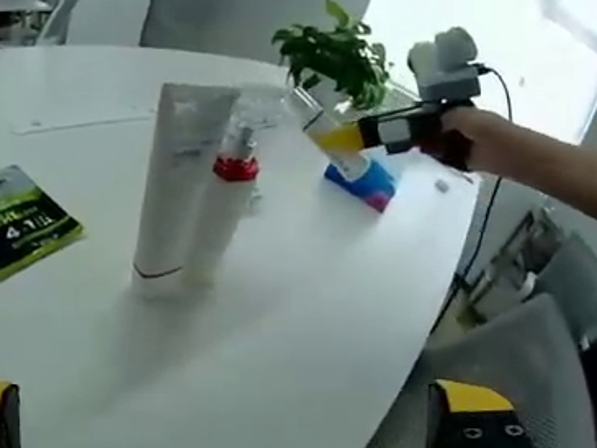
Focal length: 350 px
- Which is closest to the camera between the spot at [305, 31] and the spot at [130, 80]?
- the spot at [130, 80]
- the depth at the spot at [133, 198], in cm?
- 36.9 centimeters
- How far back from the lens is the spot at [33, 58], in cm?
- 62.4 centimeters
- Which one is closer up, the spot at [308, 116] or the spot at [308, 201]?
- the spot at [308, 116]
